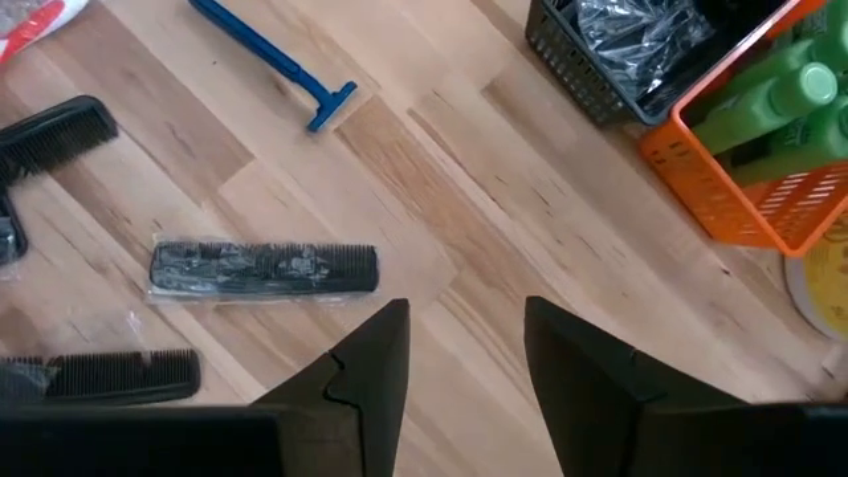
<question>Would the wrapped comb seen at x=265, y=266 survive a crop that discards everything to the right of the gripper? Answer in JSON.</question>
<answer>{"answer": "yes"}</answer>
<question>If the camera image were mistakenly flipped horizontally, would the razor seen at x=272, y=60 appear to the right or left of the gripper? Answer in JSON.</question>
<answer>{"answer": "right"}</answer>
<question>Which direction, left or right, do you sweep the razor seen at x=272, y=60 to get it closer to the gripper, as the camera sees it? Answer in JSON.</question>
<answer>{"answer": "right"}</answer>
